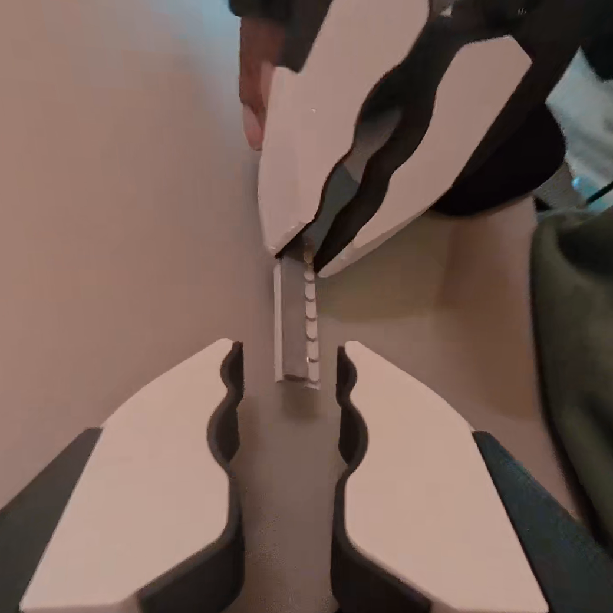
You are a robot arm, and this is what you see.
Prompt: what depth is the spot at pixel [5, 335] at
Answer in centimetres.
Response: The distance from the camera to the spot at pixel [5, 335] is 13.9 cm.

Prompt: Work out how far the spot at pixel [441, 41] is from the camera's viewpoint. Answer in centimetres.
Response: Measured from the camera, the spot at pixel [441, 41] is 15.9 cm away.

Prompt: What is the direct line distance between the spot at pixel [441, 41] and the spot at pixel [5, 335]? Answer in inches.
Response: The distance from the spot at pixel [441, 41] to the spot at pixel [5, 335] is 6.2 in.

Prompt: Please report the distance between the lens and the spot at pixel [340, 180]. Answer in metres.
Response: The estimated depth of the spot at pixel [340, 180] from the camera is 0.237 m.

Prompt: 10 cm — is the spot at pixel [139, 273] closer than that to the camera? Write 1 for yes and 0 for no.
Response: 0

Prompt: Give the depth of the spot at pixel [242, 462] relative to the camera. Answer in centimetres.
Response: Relative to the camera, the spot at pixel [242, 462] sits at a depth of 15.4 cm.

